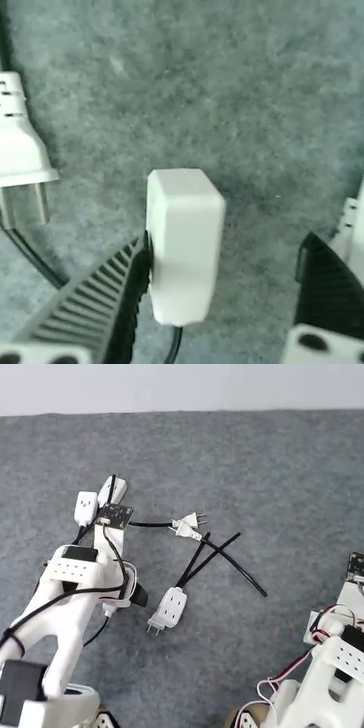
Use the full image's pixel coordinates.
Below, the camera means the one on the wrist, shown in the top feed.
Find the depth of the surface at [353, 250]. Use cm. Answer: 12.9 centimeters
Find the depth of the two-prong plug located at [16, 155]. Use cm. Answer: 11.3 centimeters
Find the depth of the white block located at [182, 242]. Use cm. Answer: 11.0 centimeters
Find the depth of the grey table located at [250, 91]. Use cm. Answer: 11.7 centimeters
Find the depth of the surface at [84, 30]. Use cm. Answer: 10.8 centimeters
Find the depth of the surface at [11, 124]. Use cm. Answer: 11.2 centimeters
